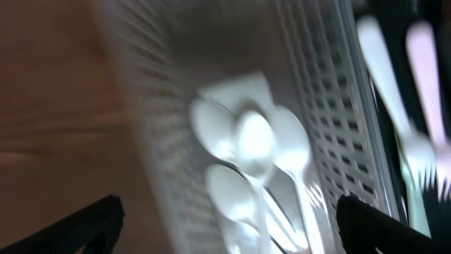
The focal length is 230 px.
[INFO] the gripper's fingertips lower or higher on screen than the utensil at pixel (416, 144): lower
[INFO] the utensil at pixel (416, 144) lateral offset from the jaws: right: 17.6 centimeters
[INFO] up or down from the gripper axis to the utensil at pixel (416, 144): down
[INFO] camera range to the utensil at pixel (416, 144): 21.0 centimeters
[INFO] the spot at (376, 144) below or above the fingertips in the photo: above
